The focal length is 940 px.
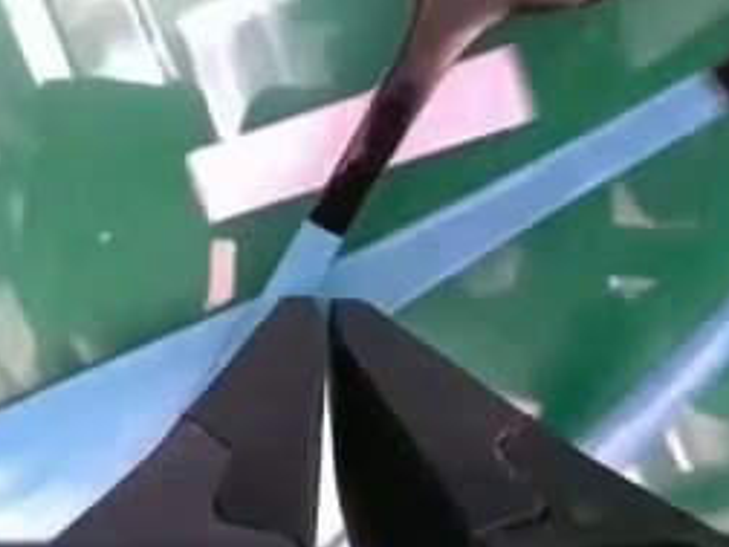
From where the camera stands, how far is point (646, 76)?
0.110m

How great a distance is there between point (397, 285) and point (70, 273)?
0.043 meters

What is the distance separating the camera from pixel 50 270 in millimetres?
122

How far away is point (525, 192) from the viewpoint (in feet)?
0.376

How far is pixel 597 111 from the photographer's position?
0.112 metres

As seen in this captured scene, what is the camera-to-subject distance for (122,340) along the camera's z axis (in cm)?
12.4

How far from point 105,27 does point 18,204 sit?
0.026 meters

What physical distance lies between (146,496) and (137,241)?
2.44 inches

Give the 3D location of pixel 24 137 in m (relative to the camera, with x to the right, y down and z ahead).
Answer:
(-0.044, -0.018, 0.117)

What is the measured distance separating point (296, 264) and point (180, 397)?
24mm

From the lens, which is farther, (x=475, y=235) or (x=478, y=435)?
(x=475, y=235)

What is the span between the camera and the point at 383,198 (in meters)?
0.116

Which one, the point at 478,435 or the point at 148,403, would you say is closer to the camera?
the point at 478,435

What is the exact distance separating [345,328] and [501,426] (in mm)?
24

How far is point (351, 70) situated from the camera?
11.3cm

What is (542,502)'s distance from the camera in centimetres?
6.6

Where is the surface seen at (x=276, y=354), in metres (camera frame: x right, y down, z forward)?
(-0.008, 0.007, 0.089)

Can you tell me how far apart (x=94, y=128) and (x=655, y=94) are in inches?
2.67

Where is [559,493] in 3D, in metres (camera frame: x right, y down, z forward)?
(0.013, 0.015, 0.068)

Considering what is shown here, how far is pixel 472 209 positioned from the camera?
0.115 m

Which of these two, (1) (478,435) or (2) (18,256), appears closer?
(1) (478,435)
